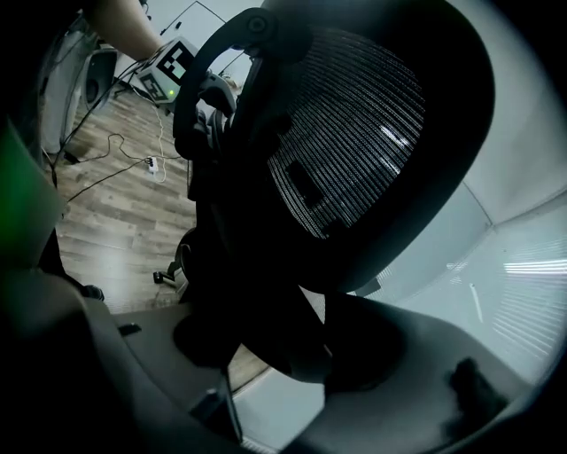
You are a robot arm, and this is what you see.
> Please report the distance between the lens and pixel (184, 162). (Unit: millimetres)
approx. 1463 millimetres
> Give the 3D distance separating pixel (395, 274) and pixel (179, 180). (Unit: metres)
approx. 2.480 metres
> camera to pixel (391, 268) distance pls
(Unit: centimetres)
approx. 105.9 centimetres
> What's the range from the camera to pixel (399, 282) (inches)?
approx. 38.8 inches
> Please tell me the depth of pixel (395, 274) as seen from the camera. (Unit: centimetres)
approx. 102.2 centimetres
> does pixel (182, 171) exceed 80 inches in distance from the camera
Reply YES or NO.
NO
